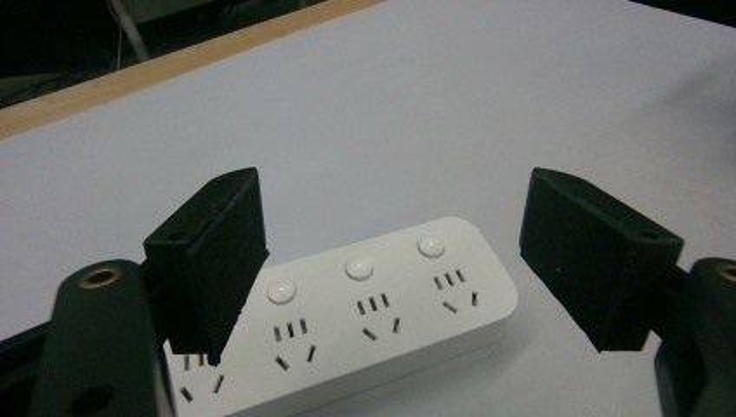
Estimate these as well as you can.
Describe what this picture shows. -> A white power strip with round buttons and several sockets lies on a pale surface between the two dark jaws of a gripper.
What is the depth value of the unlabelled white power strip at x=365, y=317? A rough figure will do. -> 19 cm
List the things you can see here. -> A white power strip, two black gripper jaws, a pale tabletop with a wood-coloured edge, and some cables in the dark background.
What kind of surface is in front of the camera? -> It is a plain, pale tabletop with a wood-coloured edge.
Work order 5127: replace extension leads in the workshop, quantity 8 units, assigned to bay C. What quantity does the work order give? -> The work order gives a quantity of 8 units.
